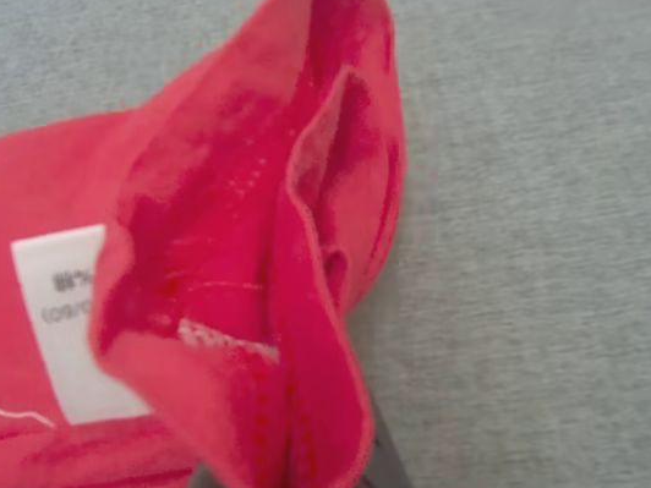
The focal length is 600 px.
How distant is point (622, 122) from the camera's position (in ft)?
0.46

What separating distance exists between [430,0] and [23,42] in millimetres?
120

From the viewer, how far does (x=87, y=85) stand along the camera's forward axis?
0.17m

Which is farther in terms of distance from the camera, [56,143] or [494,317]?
[56,143]

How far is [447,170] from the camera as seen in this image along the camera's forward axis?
0.14 m

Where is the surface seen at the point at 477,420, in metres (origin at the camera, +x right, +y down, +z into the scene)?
(0.028, 0.032, 0.107)

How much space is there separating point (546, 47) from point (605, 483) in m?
0.11

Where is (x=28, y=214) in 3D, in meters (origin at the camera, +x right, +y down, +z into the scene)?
(-0.070, -0.007, 0.143)

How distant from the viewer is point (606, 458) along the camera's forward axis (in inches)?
3.96

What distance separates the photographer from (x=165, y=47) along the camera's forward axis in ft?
0.58

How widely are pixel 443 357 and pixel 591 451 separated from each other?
31mm

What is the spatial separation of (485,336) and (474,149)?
47mm

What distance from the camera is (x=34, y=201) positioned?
0.478 feet

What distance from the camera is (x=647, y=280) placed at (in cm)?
11.8

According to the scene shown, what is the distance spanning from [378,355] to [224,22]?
112mm

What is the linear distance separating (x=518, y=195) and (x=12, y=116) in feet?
0.44

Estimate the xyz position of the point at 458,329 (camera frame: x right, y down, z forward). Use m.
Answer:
(0.026, 0.017, 0.117)

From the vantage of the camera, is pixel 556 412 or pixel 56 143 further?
pixel 56 143

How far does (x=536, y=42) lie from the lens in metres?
0.16

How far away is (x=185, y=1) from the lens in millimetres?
189
